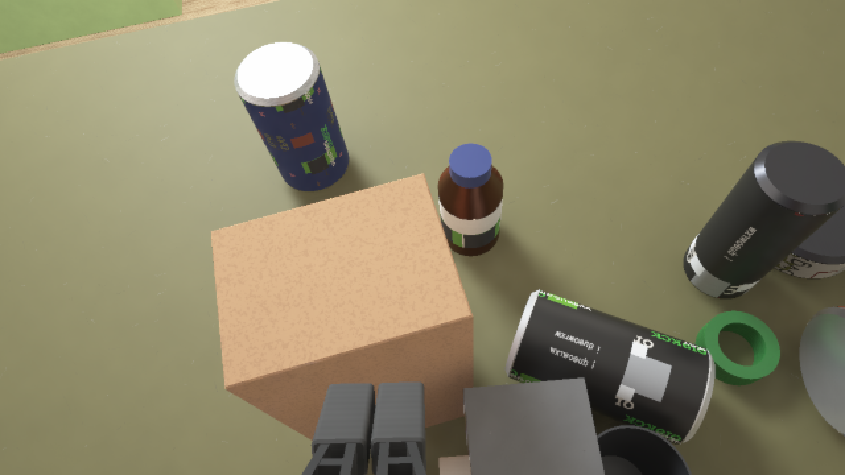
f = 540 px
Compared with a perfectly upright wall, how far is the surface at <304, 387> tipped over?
0 degrees
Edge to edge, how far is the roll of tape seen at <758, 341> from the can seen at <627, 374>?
1.4 centimetres
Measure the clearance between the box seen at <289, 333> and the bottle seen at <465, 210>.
6.0 centimetres
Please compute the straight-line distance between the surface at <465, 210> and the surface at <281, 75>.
17.1 centimetres
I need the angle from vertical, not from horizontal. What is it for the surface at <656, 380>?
73 degrees
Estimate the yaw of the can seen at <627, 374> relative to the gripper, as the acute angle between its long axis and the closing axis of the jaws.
25 degrees
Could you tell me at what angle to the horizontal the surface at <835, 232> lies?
0 degrees
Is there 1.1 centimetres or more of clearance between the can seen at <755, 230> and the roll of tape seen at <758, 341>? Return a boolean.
true
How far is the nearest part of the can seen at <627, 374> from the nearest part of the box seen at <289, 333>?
2.9 centimetres
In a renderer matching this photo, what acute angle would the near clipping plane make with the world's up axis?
61 degrees
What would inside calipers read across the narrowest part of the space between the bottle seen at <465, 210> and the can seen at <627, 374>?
6.2 centimetres
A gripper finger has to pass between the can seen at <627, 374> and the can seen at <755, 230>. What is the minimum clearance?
6.0 centimetres
